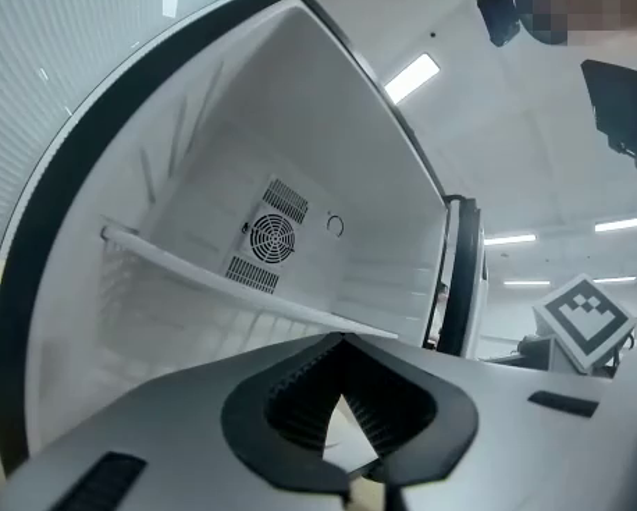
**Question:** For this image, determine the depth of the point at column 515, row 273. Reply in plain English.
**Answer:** It's about 4.12m away.

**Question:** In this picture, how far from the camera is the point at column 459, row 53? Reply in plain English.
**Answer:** 1.35m.

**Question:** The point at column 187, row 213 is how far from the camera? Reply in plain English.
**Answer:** It's about 0.27m away.

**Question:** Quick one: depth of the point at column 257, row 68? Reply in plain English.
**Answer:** The camera is 0.18m from the point at column 257, row 68.

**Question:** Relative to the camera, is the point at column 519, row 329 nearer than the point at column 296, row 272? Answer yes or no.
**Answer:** No.

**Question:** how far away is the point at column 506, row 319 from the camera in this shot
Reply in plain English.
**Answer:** Estimated at 4.45m.

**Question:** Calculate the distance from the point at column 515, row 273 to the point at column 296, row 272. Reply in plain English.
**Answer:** Around 6.30m, point to point.

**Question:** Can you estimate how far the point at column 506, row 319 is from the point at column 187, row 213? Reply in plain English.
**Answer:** Estimated: 7.03m.

